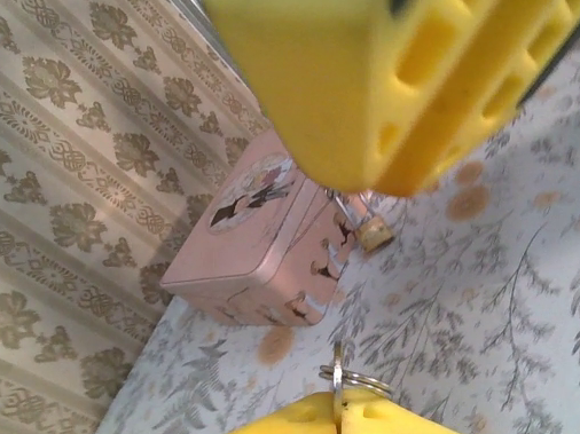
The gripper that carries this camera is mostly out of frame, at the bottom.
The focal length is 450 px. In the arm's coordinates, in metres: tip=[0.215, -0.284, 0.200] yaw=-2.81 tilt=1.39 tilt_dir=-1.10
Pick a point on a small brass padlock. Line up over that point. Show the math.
Small brass padlock: pixel (375, 233)
Spot straight below the gripper: below the image
Offset right in the image ≈ -0.068 m
Offset up in the image ≈ 0.282 m
Image right, in the arm's axes = (cos(yaw), sin(yaw)) = (cos(-2.81), sin(-2.81)) = (-0.946, -0.326)
Image up, in the arm's axes = (-sin(yaw), cos(yaw)) = (0.326, -0.946)
Move = offset right * image right + offset up * image up = -0.068 * (-0.946, -0.326) + 0.282 * (0.326, -0.946) = (0.156, -0.245) m
Goal = tip + move = (0.215, -0.284) + (0.156, -0.245) = (0.371, -0.529) m
Distance to move = sqrt(0.156^2 + (-0.245)^2) = 0.290 m
Lined up before moving (within 0.02 m)? 0.290 >= 0.02, so no
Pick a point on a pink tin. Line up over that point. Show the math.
Pink tin: pixel (250, 246)
Spot straight below the gripper: below the image
Offset right in the image ≈ -0.156 m
Offset up in the image ≈ 0.262 m
Image right, in the arm's axes = (cos(yaw), sin(yaw)) = (cos(-2.81), sin(-2.81)) = (-0.946, -0.326)
Image up, in the arm's axes = (-sin(yaw), cos(yaw)) = (0.326, -0.946)
Move = offset right * image right + offset up * image up = -0.156 * (-0.946, -0.326) + 0.262 * (0.326, -0.946) = (0.233, -0.197) m
Goal = tip + move = (0.215, -0.284) + (0.233, -0.197) = (0.448, -0.481) m
Distance to move = sqrt(0.233^2 + (-0.197)^2) = 0.305 m
Lined up before moving (within 0.02 m)? 0.305 >= 0.02, so no
